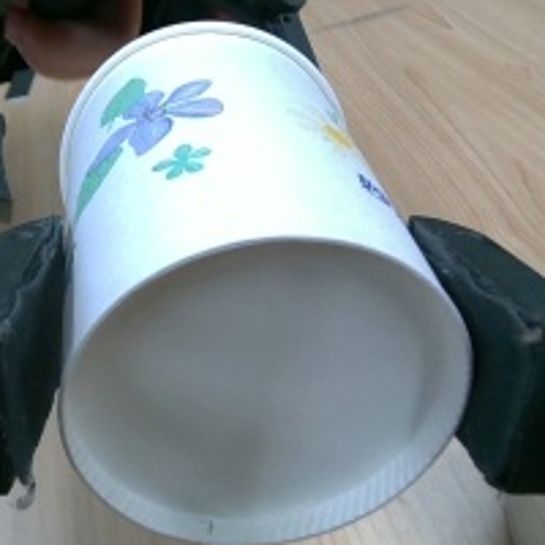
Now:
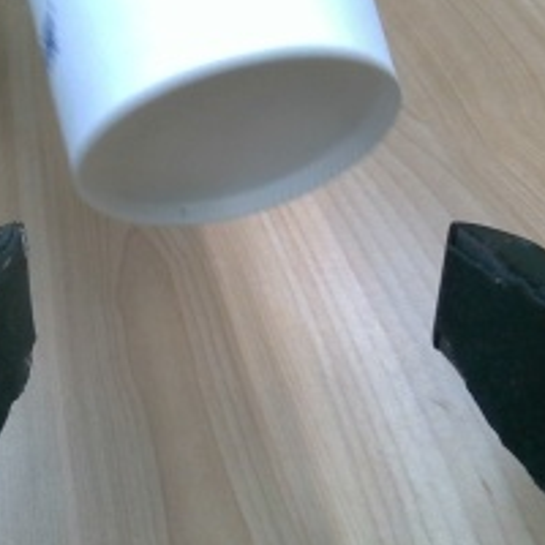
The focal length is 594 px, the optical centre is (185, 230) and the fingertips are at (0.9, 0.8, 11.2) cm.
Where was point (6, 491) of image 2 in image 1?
out of view
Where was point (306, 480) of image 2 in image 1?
out of view
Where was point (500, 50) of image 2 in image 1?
[448, 193]
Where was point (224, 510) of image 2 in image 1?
out of view
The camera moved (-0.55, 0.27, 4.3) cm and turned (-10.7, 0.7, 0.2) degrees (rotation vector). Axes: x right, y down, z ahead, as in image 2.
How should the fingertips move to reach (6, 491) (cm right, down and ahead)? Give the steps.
Same point in image 1: out of view, so can't triangulate
Estimated depth ≈ 19.2 cm
Right of the camera = (x − centre x) × depth ÷ focal length = (6 − 185) × 19.2 ÷ 594 = -5.8 cm
Down from the camera = (y − centre y) × depth ÷ focal length = (491 − 230) × 19.2 ÷ 594 = 8.4 cm
From the fingertips = (right, down, depth) − fingertips = (-5.8, 8.4, 19.2) − (0.9, 0.8, 11.2) = (-6.7, 7.6, 8.0) cm
Between the fingers? no
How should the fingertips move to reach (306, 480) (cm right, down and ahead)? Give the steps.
Same point in image 1: out of view, so can't triangulate
Estimated depth ≈ 17.6 cm
Right of the camera = (x − centre x) × depth ÷ focal length = (306 − 185) × 17.6 ÷ 594 = 3.6 cm
Down from the camera = (y − centre y) × depth ÷ focal length = (480 − 230) × 17.6 ÷ 594 = 7.4 cm
From the fingertips = (right, down, depth) − fingertips = (3.6, 7.4, 17.6) − (0.9, 0.8, 11.2) = (2.7, 6.6, 6.4) cm
Between the fingers? no
